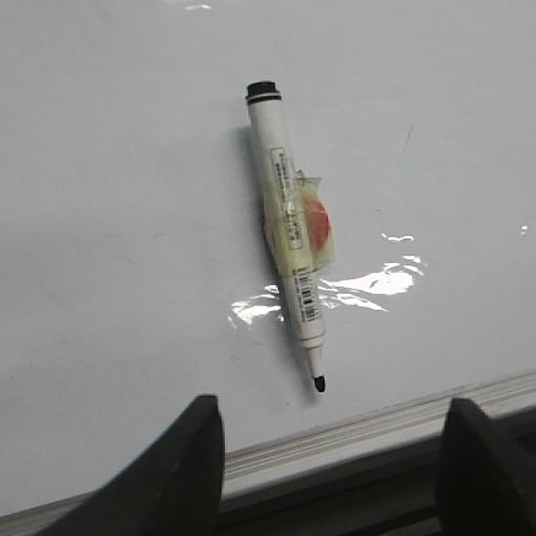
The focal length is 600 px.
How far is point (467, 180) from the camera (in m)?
0.307
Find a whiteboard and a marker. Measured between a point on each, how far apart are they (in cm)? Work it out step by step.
Whiteboard: at (516, 155), depth ≈ 31.3 cm
Marker: at (284, 210), depth ≈ 26.2 cm
Gap across the image ≈ 12.0 cm
Depth gap = 31.3 − 26.2 = 5.1 cm
Total distance = √(gap across the image² + depth gap²) = √(12.0² + 5.1²) = 13.0 cm
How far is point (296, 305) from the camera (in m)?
0.266
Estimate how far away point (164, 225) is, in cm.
27.2
